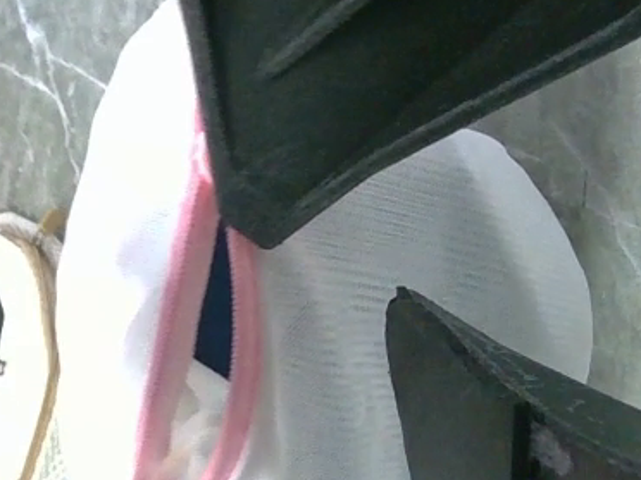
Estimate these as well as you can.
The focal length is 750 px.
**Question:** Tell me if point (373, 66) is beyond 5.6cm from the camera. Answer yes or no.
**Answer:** Yes

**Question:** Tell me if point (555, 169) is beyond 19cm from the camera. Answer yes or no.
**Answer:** Yes

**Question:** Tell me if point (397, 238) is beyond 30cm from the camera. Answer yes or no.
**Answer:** No

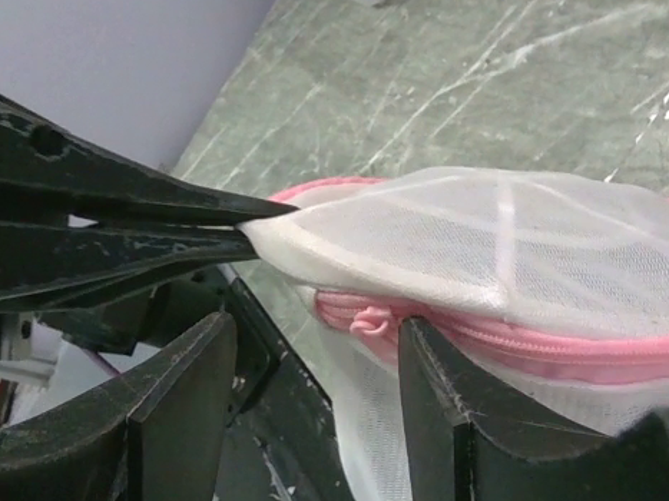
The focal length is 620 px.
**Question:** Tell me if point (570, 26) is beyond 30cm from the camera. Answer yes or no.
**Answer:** Yes

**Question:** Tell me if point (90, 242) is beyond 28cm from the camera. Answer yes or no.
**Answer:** No

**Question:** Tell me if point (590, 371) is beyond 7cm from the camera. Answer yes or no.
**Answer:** Yes

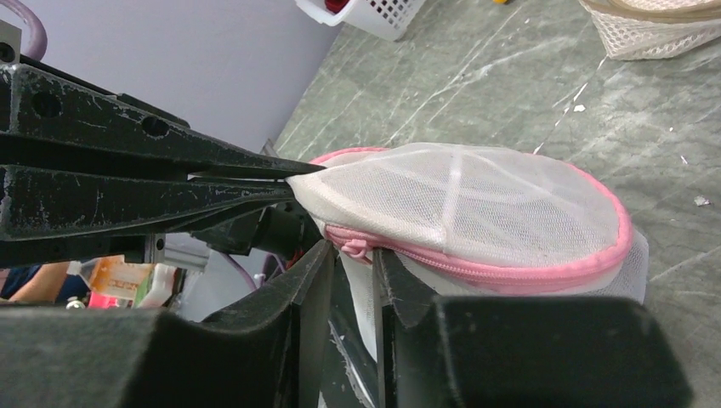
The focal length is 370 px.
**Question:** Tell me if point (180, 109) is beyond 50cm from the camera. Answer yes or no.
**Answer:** Yes

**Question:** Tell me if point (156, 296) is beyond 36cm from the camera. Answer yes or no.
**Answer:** Yes

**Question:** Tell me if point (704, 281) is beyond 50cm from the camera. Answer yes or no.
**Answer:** No

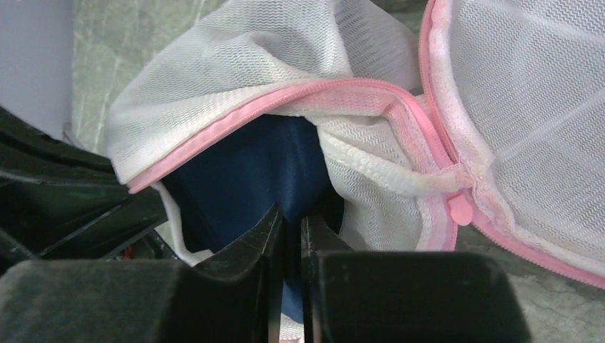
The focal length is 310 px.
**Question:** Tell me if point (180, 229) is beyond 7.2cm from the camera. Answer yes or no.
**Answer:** Yes

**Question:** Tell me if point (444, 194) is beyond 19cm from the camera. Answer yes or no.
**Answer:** No

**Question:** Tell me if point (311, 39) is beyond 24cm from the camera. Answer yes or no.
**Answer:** No

